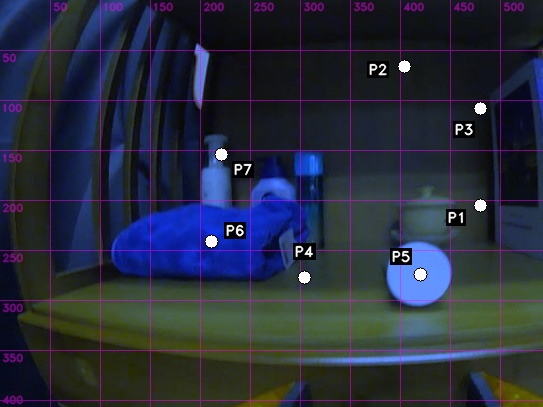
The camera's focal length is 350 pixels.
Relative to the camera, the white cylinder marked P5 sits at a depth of 7 inches.
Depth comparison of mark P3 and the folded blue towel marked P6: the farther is mark P3.
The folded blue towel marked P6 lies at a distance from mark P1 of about 16 inches.
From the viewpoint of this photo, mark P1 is 19 inches away.
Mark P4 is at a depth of 12 inches.
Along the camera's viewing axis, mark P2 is 20 inches out.
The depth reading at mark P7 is 21 inches.
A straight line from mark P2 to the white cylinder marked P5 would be 18 inches long.
